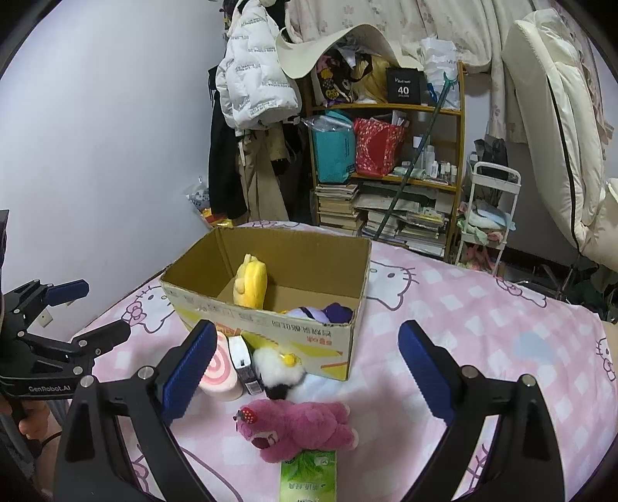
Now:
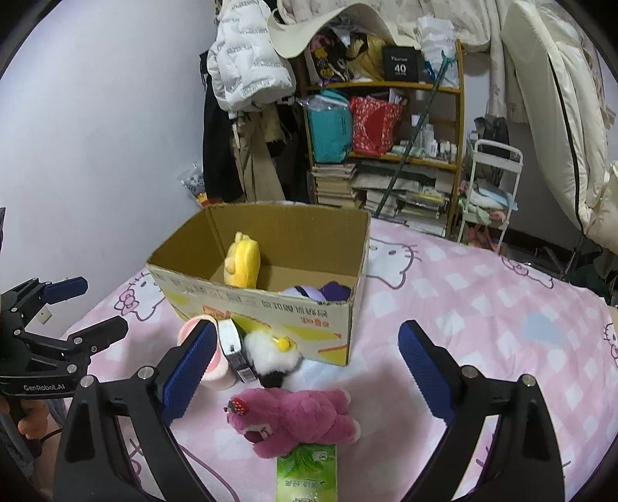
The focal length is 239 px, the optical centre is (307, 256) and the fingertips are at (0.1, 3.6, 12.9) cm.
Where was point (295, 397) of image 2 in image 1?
[299, 408]
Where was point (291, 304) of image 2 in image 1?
[298, 324]
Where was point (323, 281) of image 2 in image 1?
[326, 302]
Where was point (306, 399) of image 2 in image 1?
[309, 409]
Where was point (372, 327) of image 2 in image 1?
[370, 345]
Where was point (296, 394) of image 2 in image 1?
[300, 405]
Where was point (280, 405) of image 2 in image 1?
[286, 415]
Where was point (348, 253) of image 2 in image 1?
[350, 277]
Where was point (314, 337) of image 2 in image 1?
[318, 354]
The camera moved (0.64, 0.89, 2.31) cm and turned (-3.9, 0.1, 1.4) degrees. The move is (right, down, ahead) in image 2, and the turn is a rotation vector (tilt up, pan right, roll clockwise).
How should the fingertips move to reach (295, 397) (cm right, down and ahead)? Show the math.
Match in image 1: (299, 408)
Lens distortion: too large to triangulate
Estimated depth ≈ 17.8 cm
Right of the camera ≈ -1.0 cm
Down from the camera ≈ 12.1 cm
From the fingertips = (right, down, depth) - fingertips = (-1.0, 12.1, 17.8) - (0.1, 3.6, 12.9) = (-1.1, 8.5, 4.9) cm
Between the fingers? no
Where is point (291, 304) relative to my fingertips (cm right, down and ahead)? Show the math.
Match in image 1: (298, 324)
Lens distortion: small
Without the rotation = (298, 324) rotated by (3.9, -0.1, -1.4) degrees = (299, 307)
Parallax in x = 299 - 291 = 8 px, too small to triangulate
Estimated depth ≈ 18.6 cm
Right of the camera = (x - centre x) × depth / focal length = (291 - 307) × 18.6 / 239 = -1.2 cm
Down from the camera = (y - centre y) × depth / focal length = (304 - 256) × 18.6 / 239 = 3.7 cm
From the fingertips = (right, down, depth) - fingertips = (-1.2, 3.7, 18.6) - (0.1, 3.6, 12.9) = (-1.3, 0.1, 5.7) cm
Between the fingers? no
